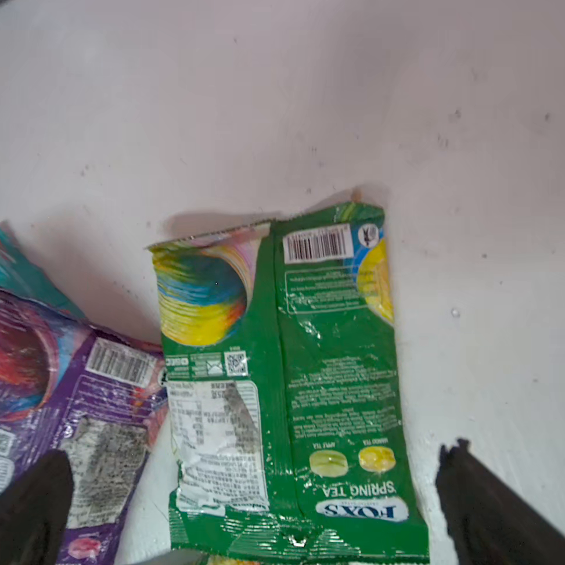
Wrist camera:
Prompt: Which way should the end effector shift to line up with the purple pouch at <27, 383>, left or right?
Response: left

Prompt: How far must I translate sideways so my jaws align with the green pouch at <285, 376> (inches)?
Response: 0.9 to the right

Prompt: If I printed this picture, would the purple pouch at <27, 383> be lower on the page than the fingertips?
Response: no

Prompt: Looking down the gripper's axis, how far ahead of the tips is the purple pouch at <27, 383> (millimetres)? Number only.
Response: 97

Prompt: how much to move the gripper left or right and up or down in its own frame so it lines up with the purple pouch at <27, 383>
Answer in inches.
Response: 4.6 to the left and 2.7 down

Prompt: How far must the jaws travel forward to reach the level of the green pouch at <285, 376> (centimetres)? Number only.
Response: 9.1

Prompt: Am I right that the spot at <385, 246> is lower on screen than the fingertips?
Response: no

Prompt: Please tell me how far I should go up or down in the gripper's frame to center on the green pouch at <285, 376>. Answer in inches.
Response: 2.4 down

